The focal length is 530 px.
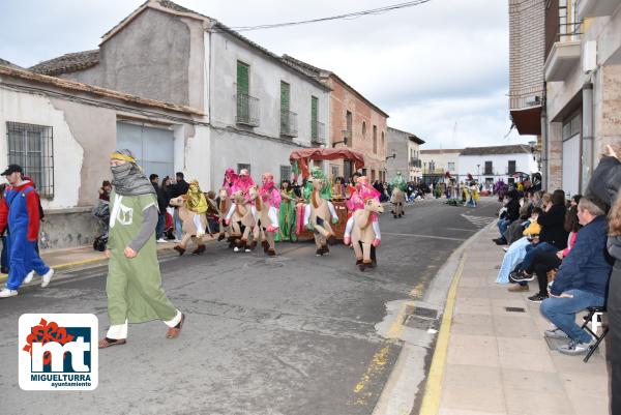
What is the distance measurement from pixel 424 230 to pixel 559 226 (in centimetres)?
988

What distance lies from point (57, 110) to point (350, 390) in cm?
1051

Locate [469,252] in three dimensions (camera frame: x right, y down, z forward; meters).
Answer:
(3.65, 1.02, 12.08)

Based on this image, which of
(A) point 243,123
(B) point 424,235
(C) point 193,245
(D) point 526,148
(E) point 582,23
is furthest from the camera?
(D) point 526,148

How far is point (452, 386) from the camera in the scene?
4.00m

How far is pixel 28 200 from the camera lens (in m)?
7.34

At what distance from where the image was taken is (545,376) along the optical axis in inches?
167

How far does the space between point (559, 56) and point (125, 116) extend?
34.3 feet

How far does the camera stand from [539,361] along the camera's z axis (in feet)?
15.1

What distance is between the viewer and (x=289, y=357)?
4691 millimetres

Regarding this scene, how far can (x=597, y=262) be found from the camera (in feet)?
15.5

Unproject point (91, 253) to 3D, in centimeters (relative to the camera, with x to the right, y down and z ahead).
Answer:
(-475, 99, 1142)

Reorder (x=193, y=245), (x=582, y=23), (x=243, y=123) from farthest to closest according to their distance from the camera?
1. (x=243, y=123)
2. (x=193, y=245)
3. (x=582, y=23)

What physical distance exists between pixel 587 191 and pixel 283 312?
349 centimetres

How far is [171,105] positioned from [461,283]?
10.7 m

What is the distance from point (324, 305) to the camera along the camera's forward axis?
663 centimetres

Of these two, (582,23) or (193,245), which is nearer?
(582,23)

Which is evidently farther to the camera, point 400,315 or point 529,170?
point 529,170

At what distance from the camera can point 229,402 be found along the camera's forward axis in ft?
12.3

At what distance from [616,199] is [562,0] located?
11.6 m

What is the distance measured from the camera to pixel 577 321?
19.3 ft

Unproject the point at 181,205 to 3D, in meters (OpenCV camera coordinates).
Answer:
(-2.66, -0.04, 10.84)

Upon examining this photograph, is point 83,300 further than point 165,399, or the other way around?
point 83,300
